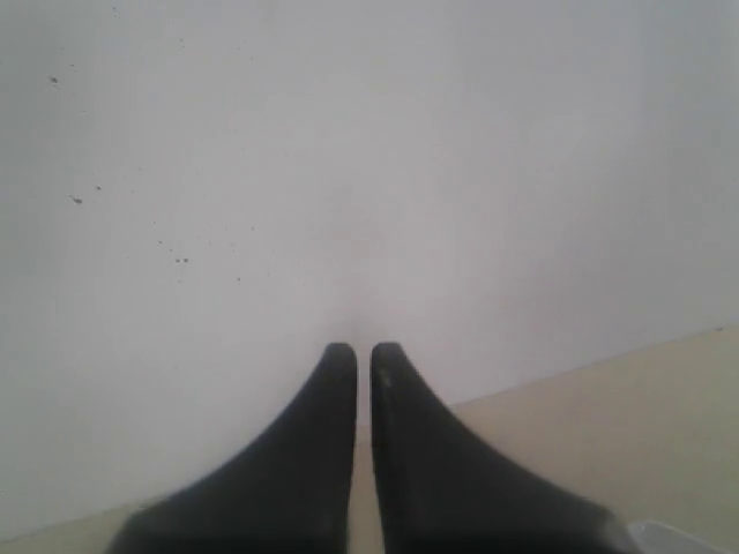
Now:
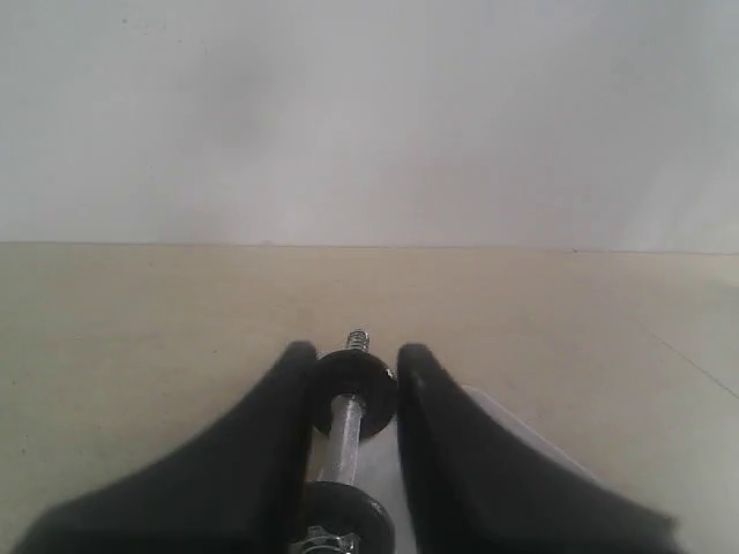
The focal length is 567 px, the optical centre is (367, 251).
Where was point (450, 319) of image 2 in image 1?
[597, 460]
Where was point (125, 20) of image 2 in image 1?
[239, 279]
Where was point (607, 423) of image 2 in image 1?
out of view
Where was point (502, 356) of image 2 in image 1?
[666, 489]
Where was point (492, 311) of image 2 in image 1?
[640, 439]
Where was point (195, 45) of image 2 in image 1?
[295, 279]
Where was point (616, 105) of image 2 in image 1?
[690, 199]
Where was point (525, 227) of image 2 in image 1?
[647, 338]
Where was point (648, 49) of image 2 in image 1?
[699, 142]
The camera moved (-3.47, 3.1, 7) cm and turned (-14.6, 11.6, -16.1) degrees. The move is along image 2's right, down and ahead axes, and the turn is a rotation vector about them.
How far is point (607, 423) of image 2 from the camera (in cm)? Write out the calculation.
Same point in image 1: out of view, so can't triangulate
Depth by eye ≈ 69.5 cm
